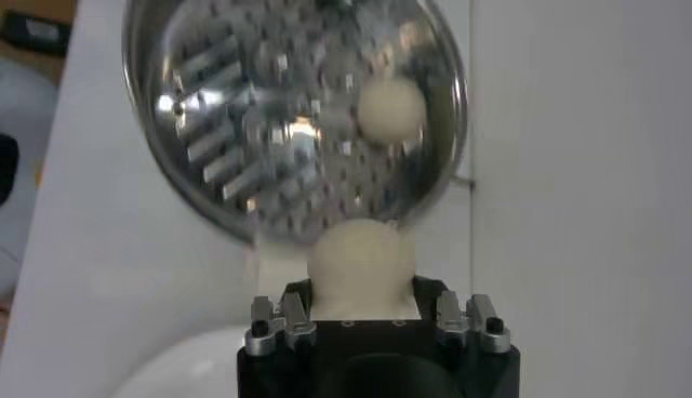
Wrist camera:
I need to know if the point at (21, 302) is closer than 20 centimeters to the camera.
no
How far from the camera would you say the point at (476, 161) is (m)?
0.611 meters
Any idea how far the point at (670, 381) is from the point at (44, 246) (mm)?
657 millimeters
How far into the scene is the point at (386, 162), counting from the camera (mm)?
389 millimeters
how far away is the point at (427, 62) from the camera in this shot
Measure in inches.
14.9 inches
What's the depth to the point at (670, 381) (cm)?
33.6 centimeters
